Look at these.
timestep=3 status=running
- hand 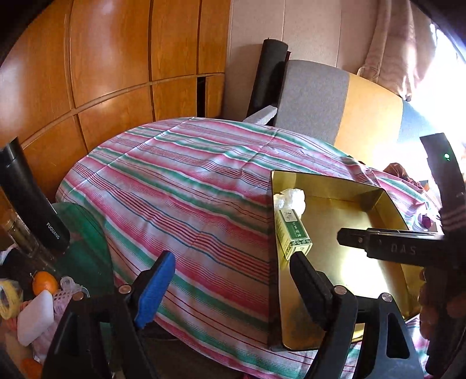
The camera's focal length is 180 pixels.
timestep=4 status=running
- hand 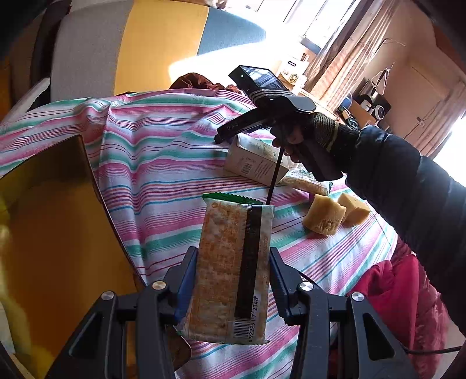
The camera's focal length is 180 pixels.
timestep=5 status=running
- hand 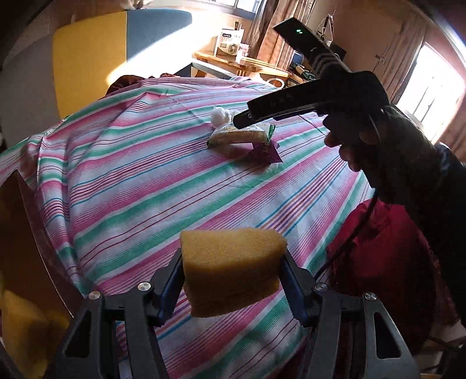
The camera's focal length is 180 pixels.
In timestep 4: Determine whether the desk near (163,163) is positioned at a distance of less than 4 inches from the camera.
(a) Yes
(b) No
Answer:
(b)
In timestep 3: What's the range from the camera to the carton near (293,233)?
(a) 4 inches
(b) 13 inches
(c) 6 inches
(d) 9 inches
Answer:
(d)
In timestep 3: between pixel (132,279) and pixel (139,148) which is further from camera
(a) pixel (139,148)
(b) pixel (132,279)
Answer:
(a)
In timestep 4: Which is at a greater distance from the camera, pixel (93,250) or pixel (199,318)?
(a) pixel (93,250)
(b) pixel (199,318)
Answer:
(a)
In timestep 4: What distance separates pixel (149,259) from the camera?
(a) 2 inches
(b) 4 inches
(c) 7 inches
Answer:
(c)
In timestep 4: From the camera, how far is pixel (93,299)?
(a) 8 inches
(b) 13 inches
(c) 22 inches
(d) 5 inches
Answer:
(d)
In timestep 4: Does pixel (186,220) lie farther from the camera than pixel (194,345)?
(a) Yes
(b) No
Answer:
(a)
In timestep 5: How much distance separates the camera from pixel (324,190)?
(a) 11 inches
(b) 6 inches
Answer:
(a)
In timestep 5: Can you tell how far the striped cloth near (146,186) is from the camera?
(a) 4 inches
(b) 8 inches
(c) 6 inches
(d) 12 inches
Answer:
(b)
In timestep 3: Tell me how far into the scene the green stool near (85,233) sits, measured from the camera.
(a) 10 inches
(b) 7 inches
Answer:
(a)
